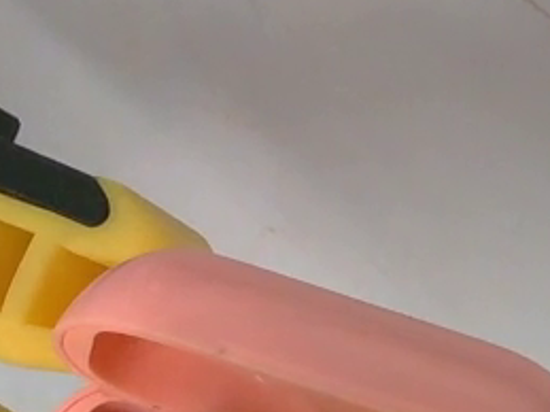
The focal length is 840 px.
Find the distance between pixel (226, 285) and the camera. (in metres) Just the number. 0.087
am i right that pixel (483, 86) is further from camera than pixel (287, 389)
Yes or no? yes
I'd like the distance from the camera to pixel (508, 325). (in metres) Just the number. 0.288
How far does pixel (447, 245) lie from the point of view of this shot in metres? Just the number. 0.301
